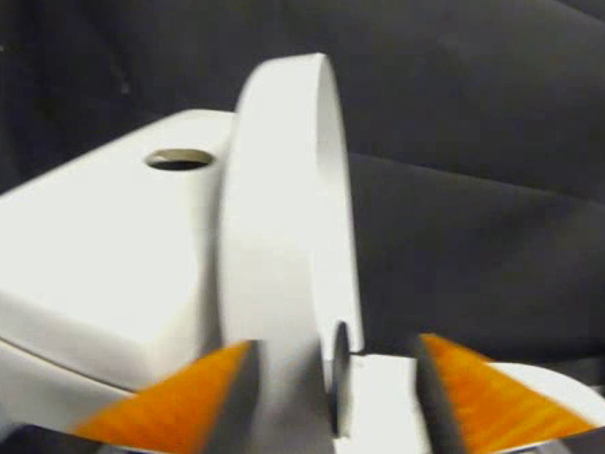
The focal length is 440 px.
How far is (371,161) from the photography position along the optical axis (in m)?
0.765

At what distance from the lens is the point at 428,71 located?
2.189ft

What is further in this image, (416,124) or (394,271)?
(394,271)

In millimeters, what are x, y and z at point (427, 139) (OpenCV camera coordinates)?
(220, -174, 736)

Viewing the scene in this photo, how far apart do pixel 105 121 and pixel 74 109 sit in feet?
0.255

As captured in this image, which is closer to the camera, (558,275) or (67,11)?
(67,11)

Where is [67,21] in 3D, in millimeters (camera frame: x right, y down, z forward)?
(-455, -412, 643)

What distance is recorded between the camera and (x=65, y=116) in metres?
0.750

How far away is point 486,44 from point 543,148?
0.260m

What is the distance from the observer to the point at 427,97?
693mm

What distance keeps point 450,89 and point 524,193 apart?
292mm

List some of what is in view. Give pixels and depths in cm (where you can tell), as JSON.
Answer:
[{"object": "raised toilet lid", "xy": [287, 207]}, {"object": "black cloth wall", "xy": [545, 112], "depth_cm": 69.0}, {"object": "white cistern", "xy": [83, 248]}]

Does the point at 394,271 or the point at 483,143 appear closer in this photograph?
the point at 483,143

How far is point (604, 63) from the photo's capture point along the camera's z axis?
24.52 inches

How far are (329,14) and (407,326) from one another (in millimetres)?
783

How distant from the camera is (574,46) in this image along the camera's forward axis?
0.614m

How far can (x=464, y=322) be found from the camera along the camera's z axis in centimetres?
97.9

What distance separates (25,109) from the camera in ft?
2.445
